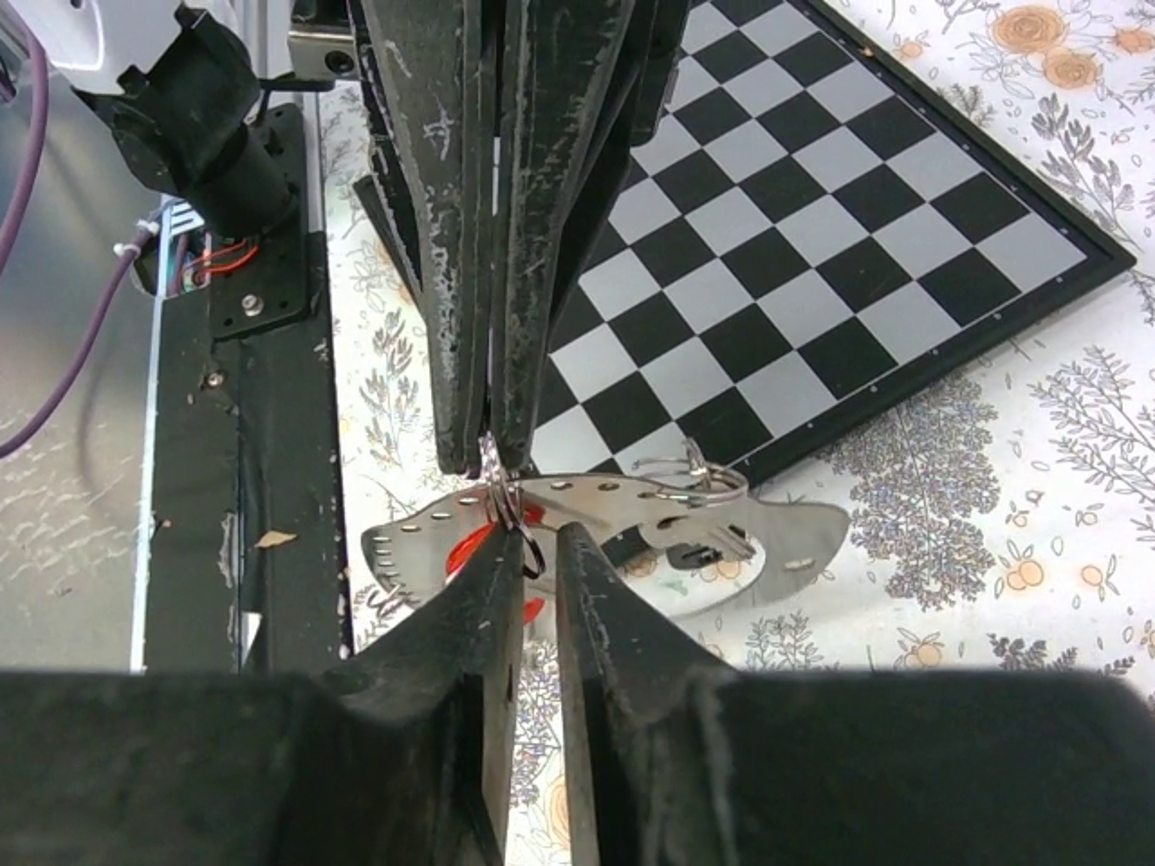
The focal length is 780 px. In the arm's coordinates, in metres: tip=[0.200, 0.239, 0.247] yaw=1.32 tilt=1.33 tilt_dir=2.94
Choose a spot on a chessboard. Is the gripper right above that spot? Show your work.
Chessboard: at (836, 244)
Going straight down, the gripper lands at: (665, 702)
Gap right in the picture ≈ 0.110 m
Gap up in the picture ≈ 0.225 m
Picture right, in the arm's axes = (cos(yaw), sin(yaw)) = (cos(1.32), sin(1.32)) = (0.248, 0.969)
Picture up, in the arm's axes = (-sin(yaw), cos(yaw)) = (-0.969, 0.248)
Move = gap right · picture right + gap up · picture up = 0.110 · (0.248, 0.969) + 0.225 · (-0.969, 0.248) = (-0.191, 0.162) m
New position = tip + move = (0.200, 0.239) + (-0.191, 0.162) = (0.009, 0.401) m
Length of the move = √((-0.191)² + 0.162²) = 0.250 m
Lined up (within 0.02 m)? 0.250 ≥ 0.02, so no
